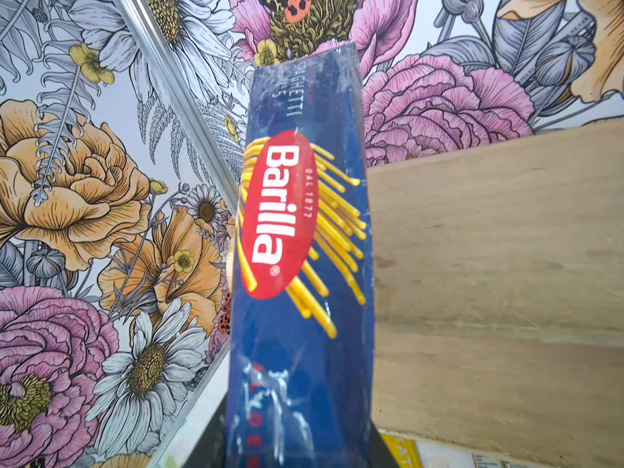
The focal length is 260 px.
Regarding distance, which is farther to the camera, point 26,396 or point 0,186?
point 26,396

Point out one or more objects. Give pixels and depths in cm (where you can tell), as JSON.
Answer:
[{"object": "dark blue Barilla pack", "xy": [299, 243]}, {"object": "shelf", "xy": [509, 243], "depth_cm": 19.4}]

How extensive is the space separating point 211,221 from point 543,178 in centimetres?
69.0

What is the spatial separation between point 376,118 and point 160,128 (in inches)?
18.81

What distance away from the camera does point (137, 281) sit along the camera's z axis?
0.559 meters

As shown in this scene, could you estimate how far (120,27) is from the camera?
51.2 cm

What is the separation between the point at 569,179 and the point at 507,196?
0.134ft

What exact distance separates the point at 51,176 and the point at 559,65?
2.529ft

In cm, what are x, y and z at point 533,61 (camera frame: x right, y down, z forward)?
(27.5, -20.2, 36.9)

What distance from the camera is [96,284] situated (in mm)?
491

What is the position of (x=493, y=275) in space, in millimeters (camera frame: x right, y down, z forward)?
(116, 26, 179)

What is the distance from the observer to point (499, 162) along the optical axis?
26.2 cm

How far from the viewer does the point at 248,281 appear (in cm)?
7.4

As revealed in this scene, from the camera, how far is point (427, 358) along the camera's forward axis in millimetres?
358

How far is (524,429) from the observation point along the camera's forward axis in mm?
283

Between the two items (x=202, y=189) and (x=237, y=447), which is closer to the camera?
(x=237, y=447)

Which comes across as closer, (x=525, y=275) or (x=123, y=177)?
(x=525, y=275)

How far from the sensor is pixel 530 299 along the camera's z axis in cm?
16.1
